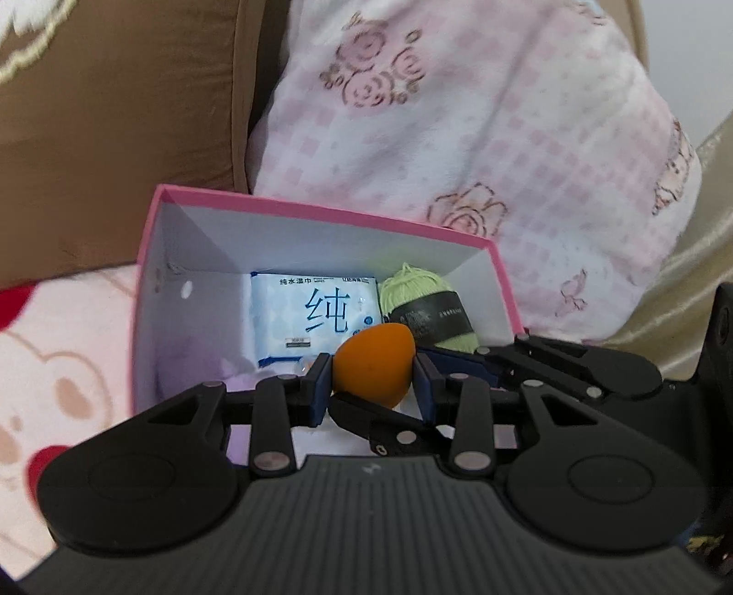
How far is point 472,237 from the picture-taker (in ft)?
0.972

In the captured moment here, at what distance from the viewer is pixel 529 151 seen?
0.272m

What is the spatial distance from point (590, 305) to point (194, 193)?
48.3 centimetres

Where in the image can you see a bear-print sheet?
(60, 343)

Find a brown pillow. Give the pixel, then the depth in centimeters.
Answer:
[115, 137], 16.0 centimeters

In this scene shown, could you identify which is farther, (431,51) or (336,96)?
(336,96)

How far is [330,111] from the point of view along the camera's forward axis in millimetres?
237

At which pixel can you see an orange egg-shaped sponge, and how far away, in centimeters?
(374, 362), 14.1 centimeters

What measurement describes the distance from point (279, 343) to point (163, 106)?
0.646ft

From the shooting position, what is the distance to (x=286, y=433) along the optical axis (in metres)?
0.072

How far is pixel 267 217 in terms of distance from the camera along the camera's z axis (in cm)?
22.3

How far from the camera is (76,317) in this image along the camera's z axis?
200 millimetres

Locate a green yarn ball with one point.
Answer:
(426, 311)

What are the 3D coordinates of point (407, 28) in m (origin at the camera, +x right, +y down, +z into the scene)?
(0.026, -0.174, 0.186)

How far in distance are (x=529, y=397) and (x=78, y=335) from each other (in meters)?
0.300

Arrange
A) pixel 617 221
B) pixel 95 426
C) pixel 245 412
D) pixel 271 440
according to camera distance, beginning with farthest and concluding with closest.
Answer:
pixel 617 221 > pixel 95 426 > pixel 245 412 > pixel 271 440

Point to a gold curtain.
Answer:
(687, 275)

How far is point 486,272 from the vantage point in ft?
1.027

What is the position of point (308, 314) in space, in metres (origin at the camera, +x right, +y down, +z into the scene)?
(-0.051, 0.027, 0.283)

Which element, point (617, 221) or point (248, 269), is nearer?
point (248, 269)

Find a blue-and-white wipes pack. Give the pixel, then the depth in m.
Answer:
(316, 316), 0.286 m

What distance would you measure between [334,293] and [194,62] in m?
0.217

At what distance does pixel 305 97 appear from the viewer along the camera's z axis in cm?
23.1
